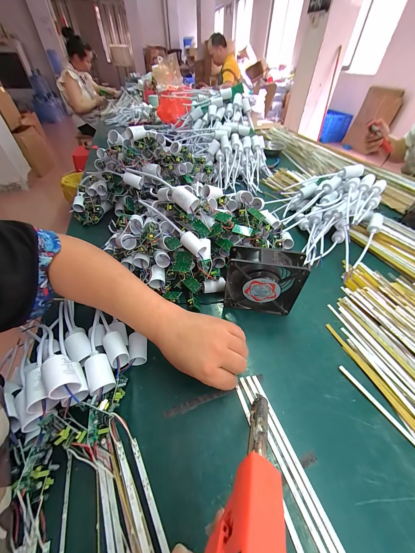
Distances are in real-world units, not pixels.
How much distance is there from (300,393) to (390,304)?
0.777ft

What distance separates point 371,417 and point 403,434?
0.036 m

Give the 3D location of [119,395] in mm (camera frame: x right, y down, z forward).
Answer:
(-114, 153, 267)

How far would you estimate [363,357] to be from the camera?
32.8 cm

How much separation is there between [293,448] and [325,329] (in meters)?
0.189

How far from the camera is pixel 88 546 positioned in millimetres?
198

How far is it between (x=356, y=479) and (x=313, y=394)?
8.8 centimetres

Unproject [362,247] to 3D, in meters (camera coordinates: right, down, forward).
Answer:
(0.374, -0.069, 0.501)

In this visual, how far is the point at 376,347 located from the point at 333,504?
0.735 ft

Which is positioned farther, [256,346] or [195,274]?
[195,274]

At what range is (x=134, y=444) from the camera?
0.754 feet

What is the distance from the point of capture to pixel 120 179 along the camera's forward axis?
54.6 centimetres

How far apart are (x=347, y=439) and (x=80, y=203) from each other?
73.7 centimetres

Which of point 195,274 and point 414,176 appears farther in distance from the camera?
point 414,176

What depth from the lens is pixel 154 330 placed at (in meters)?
0.267

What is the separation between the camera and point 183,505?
215 millimetres

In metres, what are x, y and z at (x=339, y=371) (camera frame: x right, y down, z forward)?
(0.200, 0.143, 0.312)

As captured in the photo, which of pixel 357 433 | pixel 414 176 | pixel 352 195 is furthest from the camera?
pixel 414 176

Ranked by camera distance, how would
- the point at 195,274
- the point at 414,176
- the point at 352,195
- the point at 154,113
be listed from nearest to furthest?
the point at 195,274 < the point at 352,195 < the point at 414,176 < the point at 154,113

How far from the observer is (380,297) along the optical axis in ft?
1.252

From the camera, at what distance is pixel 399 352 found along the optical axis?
12.75 inches

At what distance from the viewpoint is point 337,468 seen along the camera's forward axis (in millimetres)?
239

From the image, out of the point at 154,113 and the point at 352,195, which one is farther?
the point at 154,113
